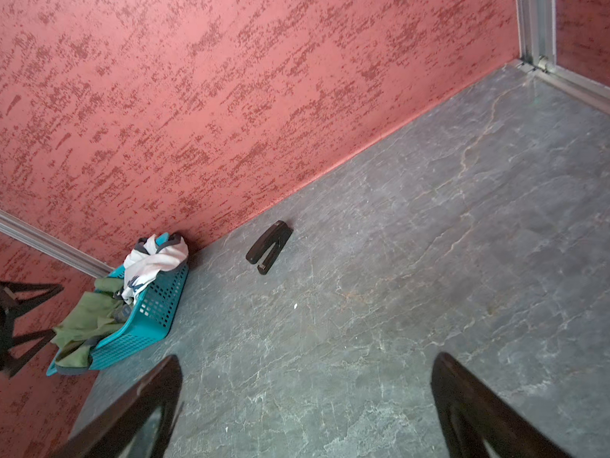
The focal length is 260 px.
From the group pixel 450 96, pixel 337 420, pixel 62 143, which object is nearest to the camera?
pixel 337 420

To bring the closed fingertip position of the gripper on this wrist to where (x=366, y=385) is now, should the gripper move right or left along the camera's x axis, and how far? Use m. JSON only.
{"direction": "right", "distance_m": 0.071}

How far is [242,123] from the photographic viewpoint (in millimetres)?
524

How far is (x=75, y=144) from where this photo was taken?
543 mm

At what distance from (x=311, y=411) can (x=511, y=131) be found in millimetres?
437

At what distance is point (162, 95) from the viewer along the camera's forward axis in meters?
0.482

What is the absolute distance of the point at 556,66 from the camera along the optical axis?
1.398 ft

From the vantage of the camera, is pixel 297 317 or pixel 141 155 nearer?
pixel 297 317

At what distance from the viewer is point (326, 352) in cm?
34.0

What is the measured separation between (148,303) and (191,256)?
8.67 inches

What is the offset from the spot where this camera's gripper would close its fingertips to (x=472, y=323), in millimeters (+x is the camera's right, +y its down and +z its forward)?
(173, 42, 169)

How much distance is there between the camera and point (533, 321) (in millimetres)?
238

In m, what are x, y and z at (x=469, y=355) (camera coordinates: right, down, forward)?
(0.159, 0.114, 0.253)

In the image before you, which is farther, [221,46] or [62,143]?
[62,143]

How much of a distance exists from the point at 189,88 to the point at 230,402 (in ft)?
1.667

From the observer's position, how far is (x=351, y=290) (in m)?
0.372

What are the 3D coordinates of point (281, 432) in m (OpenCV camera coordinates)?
(-0.028, 0.231, 0.317)

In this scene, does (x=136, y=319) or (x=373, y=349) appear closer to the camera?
(x=373, y=349)

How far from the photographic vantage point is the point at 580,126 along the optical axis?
12.08 inches

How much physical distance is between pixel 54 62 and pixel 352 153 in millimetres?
575

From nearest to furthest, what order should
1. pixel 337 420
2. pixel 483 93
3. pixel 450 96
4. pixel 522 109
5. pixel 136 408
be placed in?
1. pixel 136 408
2. pixel 337 420
3. pixel 522 109
4. pixel 483 93
5. pixel 450 96

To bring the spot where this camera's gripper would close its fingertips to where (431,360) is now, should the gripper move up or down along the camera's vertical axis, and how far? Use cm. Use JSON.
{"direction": "down", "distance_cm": 7.8}

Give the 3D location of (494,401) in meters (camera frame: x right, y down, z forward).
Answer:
(0.051, 0.043, 0.070)

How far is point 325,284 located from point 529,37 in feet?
1.661

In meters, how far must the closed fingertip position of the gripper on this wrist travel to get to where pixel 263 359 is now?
0.335

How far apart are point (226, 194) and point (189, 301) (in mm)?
261

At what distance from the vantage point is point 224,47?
0.432 m
